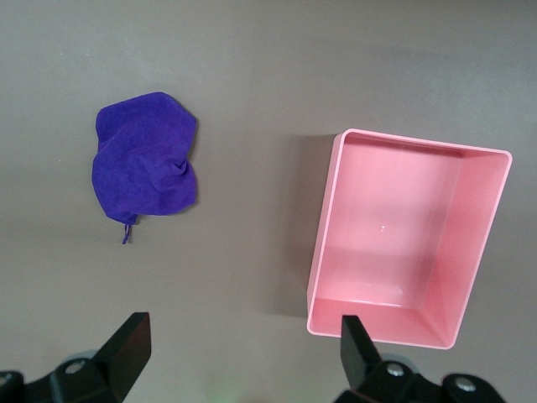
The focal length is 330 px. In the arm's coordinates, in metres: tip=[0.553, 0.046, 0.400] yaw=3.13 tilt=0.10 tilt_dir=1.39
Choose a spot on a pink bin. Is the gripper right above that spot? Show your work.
Pink bin: at (323, 227)
Where the gripper would land: (265, 188)
Offset right in the picture ≈ 0.089 m
Offset up in the picture ≈ -0.049 m
Picture right, in the arm's axes = (cos(yaw), sin(yaw)) = (cos(3.13), sin(3.13)) = (-1.000, 0.012)
Picture up, in the arm's axes = (-sin(yaw), cos(yaw)) = (-0.012, -1.000)
Move = offset right × picture right + offset up × picture up = 0.089 × (-1.000, 0.012) + (-0.049) × (-0.012, -1.000) = (-0.088, 0.050) m
New position = tip + move = (0.553, 0.046) + (-0.088, 0.050) = (0.465, 0.096) m
Length of the move = √((-0.088)² + 0.050²) = 0.101 m
Lined up (within 0.02 m)? 0.101 ≥ 0.02, so no
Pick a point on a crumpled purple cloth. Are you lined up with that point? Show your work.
Crumpled purple cloth: at (145, 170)
Where the gripper would land: (265, 188)
Offset right in the picture ≈ -0.191 m
Offset up in the picture ≈ 0.038 m
Picture right, in the arm's axes = (cos(yaw), sin(yaw)) = (cos(3.13), sin(3.13)) = (-1.000, 0.012)
Picture up, in the arm's axes = (-sin(yaw), cos(yaw)) = (-0.012, -1.000)
Move = offset right × picture right + offset up × picture up = -0.191 × (-1.000, 0.012) + 0.038 × (-0.012, -1.000) = (0.191, -0.040) m
New position = tip + move = (0.553, 0.046) + (0.191, -0.040) = (0.744, 0.006) m
Length of the move = √(0.191² + (-0.040)²) = 0.195 m
Lined up (within 0.02 m)? 0.195 ≥ 0.02, so no
